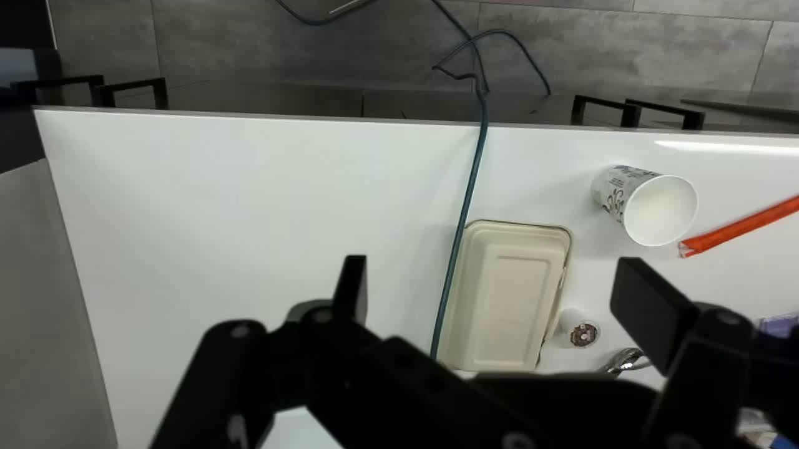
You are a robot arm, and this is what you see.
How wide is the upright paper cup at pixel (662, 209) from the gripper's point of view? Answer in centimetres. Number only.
8
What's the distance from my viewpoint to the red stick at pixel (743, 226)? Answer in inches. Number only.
26
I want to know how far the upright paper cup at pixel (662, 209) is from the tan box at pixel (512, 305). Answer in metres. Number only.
0.21
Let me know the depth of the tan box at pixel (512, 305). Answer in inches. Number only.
23
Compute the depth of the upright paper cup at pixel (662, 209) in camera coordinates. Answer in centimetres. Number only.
54
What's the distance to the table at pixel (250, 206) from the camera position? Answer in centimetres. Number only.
60
